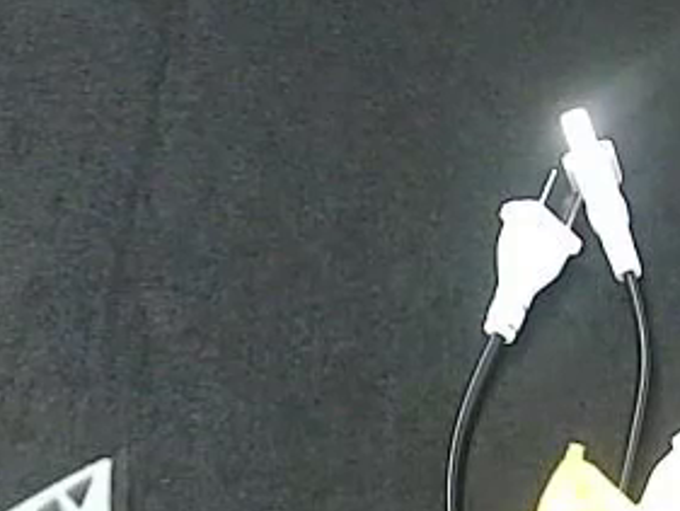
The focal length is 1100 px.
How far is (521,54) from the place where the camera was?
352 millimetres

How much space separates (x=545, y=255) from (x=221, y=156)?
0.320ft

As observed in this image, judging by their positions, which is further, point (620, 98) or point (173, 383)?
point (620, 98)

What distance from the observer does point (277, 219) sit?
321mm

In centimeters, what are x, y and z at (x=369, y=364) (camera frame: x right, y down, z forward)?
(0.8, 2.9, 30.1)

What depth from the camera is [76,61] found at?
346mm

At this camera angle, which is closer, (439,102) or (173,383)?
(173,383)

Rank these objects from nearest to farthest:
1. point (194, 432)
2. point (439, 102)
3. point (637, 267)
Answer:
point (194, 432) < point (637, 267) < point (439, 102)

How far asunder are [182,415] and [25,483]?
0.045 meters

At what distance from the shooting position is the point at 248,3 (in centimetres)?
35.9

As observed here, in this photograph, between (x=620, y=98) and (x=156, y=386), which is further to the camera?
(x=620, y=98)

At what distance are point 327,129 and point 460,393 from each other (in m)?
0.091

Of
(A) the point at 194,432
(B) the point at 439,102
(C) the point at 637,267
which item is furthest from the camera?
(B) the point at 439,102

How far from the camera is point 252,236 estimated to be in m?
0.318

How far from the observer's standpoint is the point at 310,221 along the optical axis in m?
0.321

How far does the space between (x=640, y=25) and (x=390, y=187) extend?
97mm

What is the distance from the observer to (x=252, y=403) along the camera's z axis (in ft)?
0.963

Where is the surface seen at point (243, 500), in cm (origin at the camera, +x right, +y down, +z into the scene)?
(-2.5, 6.3, 28.1)

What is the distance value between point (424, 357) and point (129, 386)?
80mm

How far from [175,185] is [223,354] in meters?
0.057

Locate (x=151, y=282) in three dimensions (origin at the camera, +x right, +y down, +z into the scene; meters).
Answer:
(-0.053, 0.007, 0.310)

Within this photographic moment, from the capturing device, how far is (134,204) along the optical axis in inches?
12.66

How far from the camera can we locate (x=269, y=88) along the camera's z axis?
0.343m
